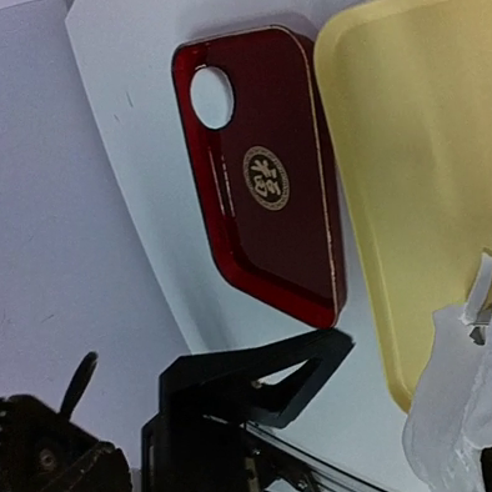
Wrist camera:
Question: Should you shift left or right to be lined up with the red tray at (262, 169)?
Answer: Left

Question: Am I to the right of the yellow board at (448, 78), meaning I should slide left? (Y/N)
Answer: N

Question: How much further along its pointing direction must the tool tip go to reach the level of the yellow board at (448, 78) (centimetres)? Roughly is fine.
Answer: 16 cm

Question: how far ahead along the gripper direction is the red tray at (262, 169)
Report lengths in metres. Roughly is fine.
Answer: 0.28 m

